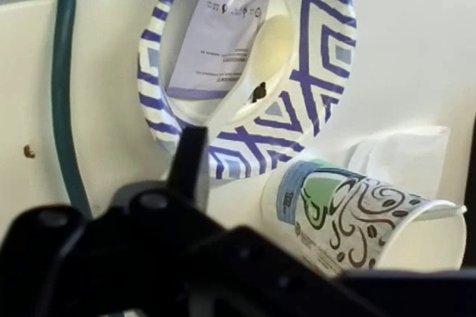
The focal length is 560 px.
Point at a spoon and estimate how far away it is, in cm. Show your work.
Position in the image: (269, 55)
Edges: (230, 120), (289, 18)
Span in pixels = √((289 − 230)² + (120 − 18)²) = 118 px
Real span ≈ 7.5 cm
Distance from the camera = focal length × real span / span in pixels = 560 × 7.5 / 118 = 35.6 cm
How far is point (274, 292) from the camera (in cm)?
8.3
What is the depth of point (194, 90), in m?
0.32
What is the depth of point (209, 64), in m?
0.32
